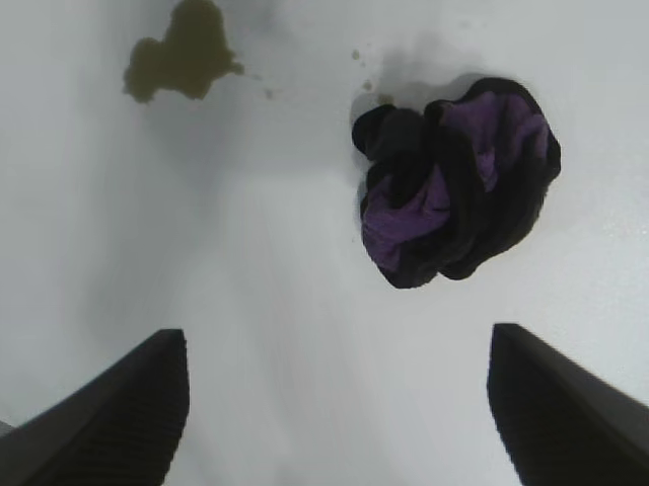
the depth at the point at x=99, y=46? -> 287 mm
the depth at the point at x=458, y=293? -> 271 mm
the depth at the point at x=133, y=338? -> 326 mm
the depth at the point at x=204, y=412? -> 326 mm
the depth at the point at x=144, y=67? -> 283 mm
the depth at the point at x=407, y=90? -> 252 mm
